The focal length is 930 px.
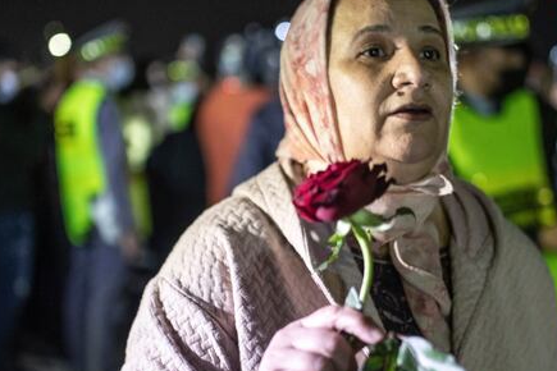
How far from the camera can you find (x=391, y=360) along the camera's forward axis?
1.16 m

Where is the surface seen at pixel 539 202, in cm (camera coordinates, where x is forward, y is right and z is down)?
(399, 114, 8)

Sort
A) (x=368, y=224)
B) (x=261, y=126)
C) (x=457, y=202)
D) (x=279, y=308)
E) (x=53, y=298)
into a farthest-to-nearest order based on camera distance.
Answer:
(x=53, y=298), (x=261, y=126), (x=457, y=202), (x=279, y=308), (x=368, y=224)

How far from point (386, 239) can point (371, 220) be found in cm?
43

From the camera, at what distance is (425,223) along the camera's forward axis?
5.80 feet

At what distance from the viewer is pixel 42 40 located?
30.0 ft

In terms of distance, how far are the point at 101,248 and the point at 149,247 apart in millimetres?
395

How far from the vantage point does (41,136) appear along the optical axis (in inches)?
278

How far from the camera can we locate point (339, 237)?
124 cm

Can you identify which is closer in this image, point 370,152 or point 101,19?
point 370,152

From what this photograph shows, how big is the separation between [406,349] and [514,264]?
72 centimetres

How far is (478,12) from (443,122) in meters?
2.46

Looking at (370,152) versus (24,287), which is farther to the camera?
(24,287)

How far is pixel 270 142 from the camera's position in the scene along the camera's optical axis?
12.3ft

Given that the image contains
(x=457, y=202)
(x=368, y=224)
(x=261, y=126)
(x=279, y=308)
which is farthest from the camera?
(x=261, y=126)

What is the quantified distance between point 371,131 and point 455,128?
7.24 feet

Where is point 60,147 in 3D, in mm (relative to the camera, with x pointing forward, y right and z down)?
(6155, -1424, -247)

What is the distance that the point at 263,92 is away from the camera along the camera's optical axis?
5.53 meters

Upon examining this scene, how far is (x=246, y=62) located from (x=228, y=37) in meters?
1.16

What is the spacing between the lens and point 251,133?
3839mm

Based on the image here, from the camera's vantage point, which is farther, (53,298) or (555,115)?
(53,298)

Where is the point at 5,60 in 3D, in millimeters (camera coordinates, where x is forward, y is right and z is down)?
(7064, -2040, -934)

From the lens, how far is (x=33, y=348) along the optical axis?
25.8 ft
